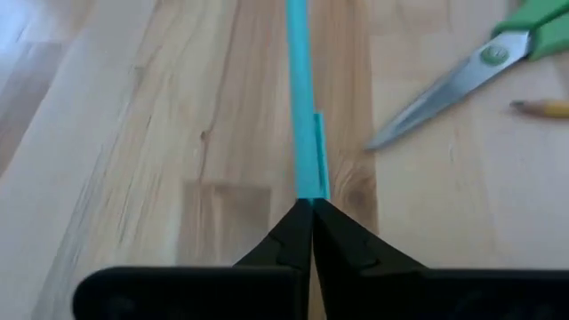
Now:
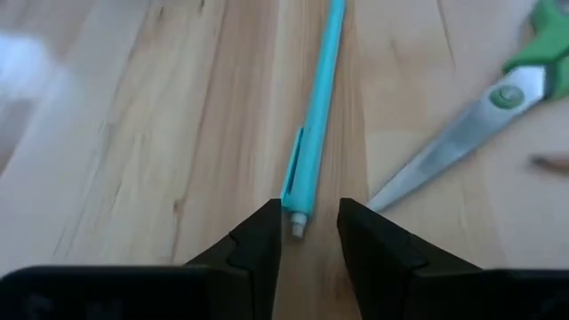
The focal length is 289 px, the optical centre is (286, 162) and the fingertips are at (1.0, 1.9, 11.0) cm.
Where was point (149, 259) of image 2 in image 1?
[178, 186]
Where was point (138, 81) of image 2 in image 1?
[164, 30]
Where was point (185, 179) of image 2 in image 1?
[211, 112]
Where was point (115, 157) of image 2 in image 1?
[145, 94]
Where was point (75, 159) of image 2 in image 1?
[106, 97]
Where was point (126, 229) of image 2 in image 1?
[158, 155]
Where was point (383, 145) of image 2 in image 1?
[388, 92]
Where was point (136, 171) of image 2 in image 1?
[165, 105]
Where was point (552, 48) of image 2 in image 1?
[535, 14]
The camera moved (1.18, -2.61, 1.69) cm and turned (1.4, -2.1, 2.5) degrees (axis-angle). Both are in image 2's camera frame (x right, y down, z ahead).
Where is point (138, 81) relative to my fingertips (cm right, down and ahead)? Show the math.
In image 1: (164, 30)
Lens distortion: small
Corrected for the turn = (164, 30) rotated by (-1.4, 2.1, -2.5) degrees = (172, 45)
Shift in y = 45 - 81 = -36 px
Pixels from centre = 45 - 162 = -117 px
Depth = (focal length * move down - pixels from centre * move ahead) / shift = (289 * (-2.61) - (-117) * 1.69) / (-36) = (-754.29 - (-197.73)) / (-36) = -556.56 / (-36) = 15.5 cm
Right of the camera = (x - centre x) * depth / focal length = (138 - 286) * 15.5 / 289 = -7.9 cm
Down from the camera = (y - centre y) * depth / focal length = (81 - 162) * 15.5 / 289 = -4.3 cm
Offset = (right, down, depth) - fingertips = (-7.9, -4.3, 15.5) - (1.0, 1.9, 11.0) = (-8.9, -6.2, 4.5) cm
Would the fingertips close on that exact spot? no
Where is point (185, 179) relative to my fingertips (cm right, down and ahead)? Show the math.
In image 1: (211, 112)
Lens distortion: small
Corrected for the turn = (211, 112) rotated by (-1.4, 2.1, -2.5) degrees = (221, 123)
Shift in y = 123 - 179 = -56 px
Pixels from centre = 123 - 162 = -39 px
Depth = (focal length * move down - pixels from centre * move ahead) / shift = (289 * (-2.61) - (-39) * 1.69) / (-56) = (-754.29 - (-65.91)) / (-56) = -688.38 / (-56) = 12.3 cm
Right of the camera = (x - centre x) * depth / focal length = (185 - 286) * 12.3 / 289 = -4.3 cm
Down from the camera = (y - centre y) * depth / focal length = (179 - 162) * 12.3 / 289 = 0.7 cm
Offset = (right, down, depth) - fingertips = (-4.3, 0.7, 12.3) - (1.0, 1.9, 11.0) = (-5.3, -1.2, 1.3) cm
Would the fingertips close on that exact spot? no
